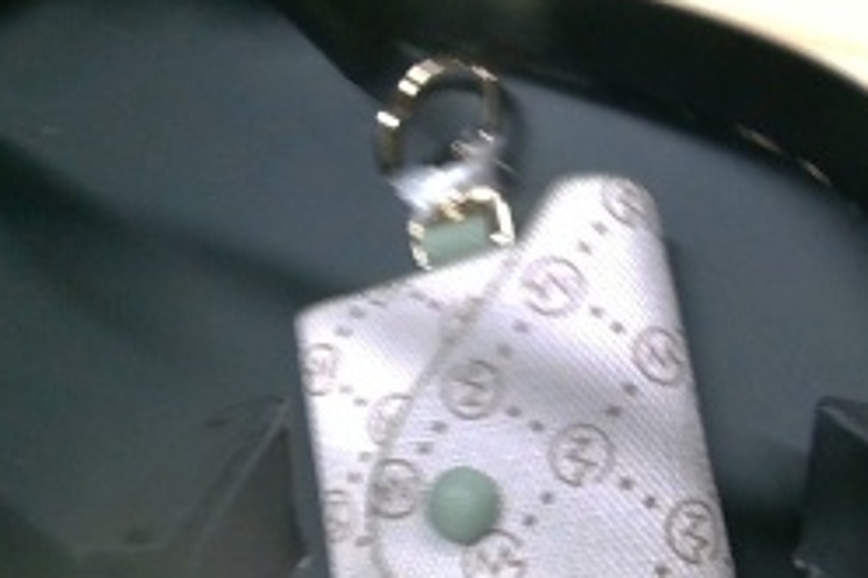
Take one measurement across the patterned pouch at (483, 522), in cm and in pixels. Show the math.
Real size ≈ 5.3 cm
Opposite edges: (327, 542), (716, 493)
Size in pixels = √((716 − 327)² + (542 − 493)²) = 392 px
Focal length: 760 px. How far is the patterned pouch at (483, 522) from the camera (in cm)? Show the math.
Depth = focal length × real size / size in pixels = 760 × 5.3 / 392 = 10.3 cm
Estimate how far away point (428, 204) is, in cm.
14.2
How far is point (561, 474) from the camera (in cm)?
10.3
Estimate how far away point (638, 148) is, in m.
0.132
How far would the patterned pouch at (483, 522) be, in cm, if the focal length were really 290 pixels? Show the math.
Depth = focal length × real size / size in pixels = 290 × 5.3 / 392 = 3.9 cm
